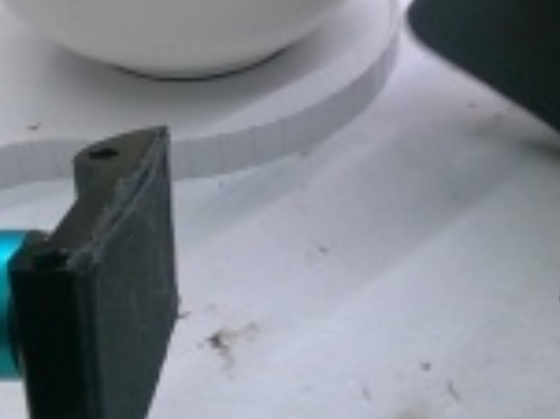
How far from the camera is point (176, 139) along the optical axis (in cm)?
24.3

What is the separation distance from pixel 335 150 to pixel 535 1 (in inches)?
3.07

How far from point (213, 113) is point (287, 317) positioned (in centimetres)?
7.5

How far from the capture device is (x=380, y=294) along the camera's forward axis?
216mm

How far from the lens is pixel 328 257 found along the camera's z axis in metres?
0.23

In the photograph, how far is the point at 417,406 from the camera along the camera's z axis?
0.627ft

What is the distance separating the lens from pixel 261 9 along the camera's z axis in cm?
22.3

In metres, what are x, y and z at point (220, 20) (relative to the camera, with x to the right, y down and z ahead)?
(-0.016, -0.052, 0.222)

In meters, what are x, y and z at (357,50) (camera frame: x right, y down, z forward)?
(0.027, -0.055, 0.276)

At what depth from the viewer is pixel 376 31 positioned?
0.29 meters

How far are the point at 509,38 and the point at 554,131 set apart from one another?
0.169 feet

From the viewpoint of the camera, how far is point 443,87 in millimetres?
281

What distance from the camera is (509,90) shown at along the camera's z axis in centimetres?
23.7

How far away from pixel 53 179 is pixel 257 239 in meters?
0.07

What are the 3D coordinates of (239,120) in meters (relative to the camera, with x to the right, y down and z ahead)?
(-0.012, -0.028, 0.249)

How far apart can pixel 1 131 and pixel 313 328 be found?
11.5 centimetres

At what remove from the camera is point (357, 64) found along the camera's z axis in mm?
271

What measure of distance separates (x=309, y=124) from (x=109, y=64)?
7.2 centimetres
